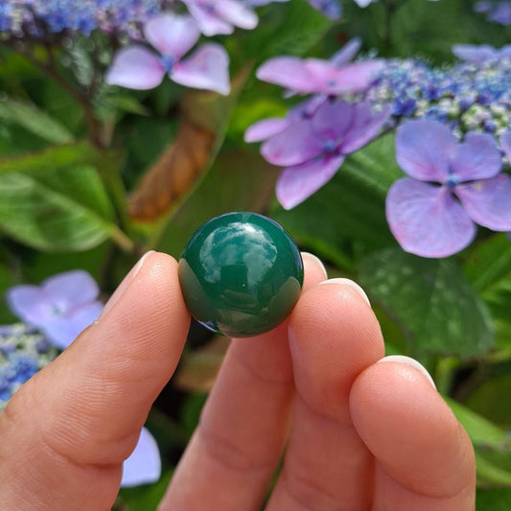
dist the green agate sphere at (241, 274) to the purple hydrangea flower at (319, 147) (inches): 2.6
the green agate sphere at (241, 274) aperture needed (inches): 0.9
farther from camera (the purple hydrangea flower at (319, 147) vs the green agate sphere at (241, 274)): purple hydrangea flower
